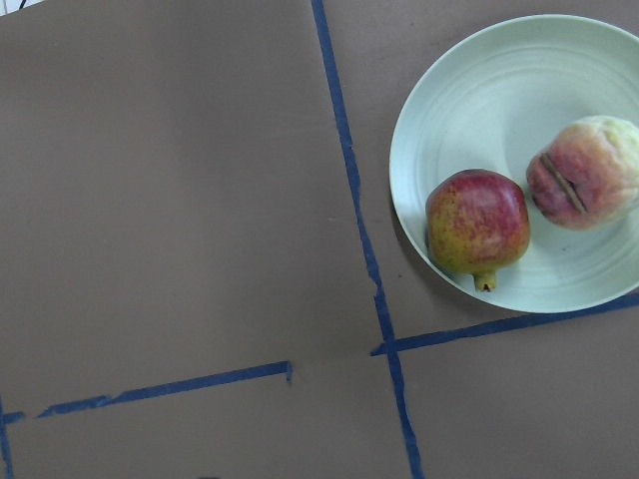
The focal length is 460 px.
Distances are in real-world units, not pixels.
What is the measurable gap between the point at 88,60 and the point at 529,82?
411mm

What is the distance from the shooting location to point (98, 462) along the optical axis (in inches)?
17.53

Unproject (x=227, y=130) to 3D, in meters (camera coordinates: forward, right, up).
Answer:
(0.429, -0.087, 0.100)

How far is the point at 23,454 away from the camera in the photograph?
0.46m

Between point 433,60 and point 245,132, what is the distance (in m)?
0.18

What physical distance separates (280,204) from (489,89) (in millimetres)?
202

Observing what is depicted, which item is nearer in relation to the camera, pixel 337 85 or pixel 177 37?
pixel 337 85

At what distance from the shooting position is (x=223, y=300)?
1.398 ft

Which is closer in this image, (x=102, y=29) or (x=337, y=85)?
(x=337, y=85)

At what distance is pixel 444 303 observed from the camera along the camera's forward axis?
39.1cm

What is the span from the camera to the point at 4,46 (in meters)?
0.47

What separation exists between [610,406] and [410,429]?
0.522 ft

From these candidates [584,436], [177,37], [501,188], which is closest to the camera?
[501,188]

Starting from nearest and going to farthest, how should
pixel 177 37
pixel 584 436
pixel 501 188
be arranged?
pixel 501 188, pixel 584 436, pixel 177 37

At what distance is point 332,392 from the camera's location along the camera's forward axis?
15.98 inches

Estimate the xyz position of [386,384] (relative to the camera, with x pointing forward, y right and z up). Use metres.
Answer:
(0.398, 0.057, -0.126)

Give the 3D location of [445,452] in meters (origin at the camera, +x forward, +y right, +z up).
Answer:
(0.388, 0.105, -0.180)

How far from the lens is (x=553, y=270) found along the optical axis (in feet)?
1.21

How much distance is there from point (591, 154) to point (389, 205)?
0.16 metres

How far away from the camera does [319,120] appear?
0.41 m

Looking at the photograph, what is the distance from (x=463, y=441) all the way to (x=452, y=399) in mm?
35

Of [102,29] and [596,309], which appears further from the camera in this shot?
[102,29]

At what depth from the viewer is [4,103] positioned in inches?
18.59
